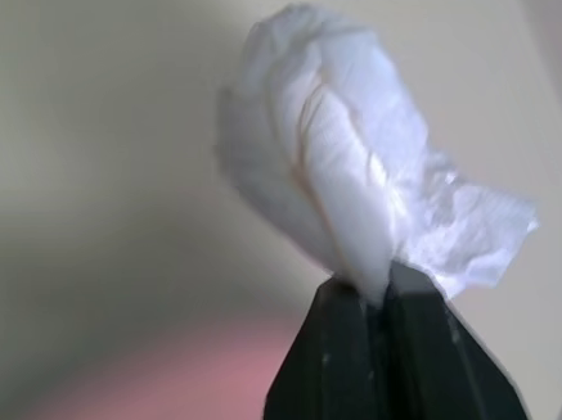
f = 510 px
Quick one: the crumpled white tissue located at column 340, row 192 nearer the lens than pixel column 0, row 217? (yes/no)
yes
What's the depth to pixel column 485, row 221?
109 mm
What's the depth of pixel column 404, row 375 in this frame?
64 mm
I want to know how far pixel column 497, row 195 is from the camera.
114 mm
